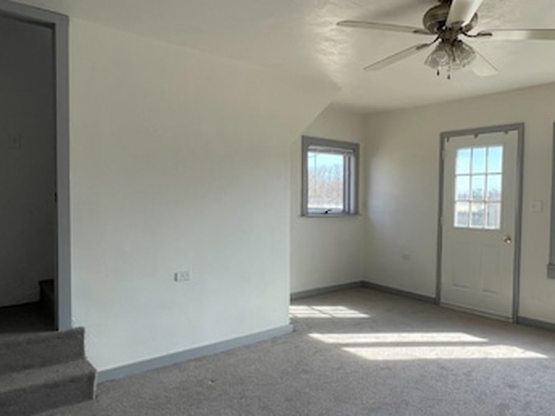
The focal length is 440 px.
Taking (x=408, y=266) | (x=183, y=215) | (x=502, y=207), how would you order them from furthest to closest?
(x=408, y=266) > (x=502, y=207) > (x=183, y=215)

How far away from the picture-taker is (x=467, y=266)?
485 centimetres

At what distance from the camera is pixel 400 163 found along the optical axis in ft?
18.6

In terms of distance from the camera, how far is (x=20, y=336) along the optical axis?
3151 mm

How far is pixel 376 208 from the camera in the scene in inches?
239

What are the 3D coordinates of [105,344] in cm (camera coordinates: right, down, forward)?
(-118, 98, 340)

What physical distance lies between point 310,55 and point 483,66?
1411mm

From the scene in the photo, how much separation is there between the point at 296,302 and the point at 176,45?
3.24 m

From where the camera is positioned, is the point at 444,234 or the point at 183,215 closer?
the point at 183,215

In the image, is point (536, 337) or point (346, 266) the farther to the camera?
point (346, 266)

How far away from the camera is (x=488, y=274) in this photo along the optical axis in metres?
4.61

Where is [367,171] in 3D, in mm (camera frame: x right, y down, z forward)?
(1323, -514, 6174)

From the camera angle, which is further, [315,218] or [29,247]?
[315,218]

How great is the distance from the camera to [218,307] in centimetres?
391

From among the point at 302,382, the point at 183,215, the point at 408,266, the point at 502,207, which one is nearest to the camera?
the point at 302,382

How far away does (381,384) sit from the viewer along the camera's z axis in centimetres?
302

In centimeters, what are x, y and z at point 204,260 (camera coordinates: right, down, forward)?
(-57, 44, 382)

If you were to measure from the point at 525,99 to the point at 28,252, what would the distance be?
4.84m

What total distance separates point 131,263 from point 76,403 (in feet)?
3.17

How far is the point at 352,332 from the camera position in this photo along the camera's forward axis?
422cm

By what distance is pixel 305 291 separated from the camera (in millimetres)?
5717

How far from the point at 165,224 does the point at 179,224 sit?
12cm

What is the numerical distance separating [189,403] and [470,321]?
3025 mm
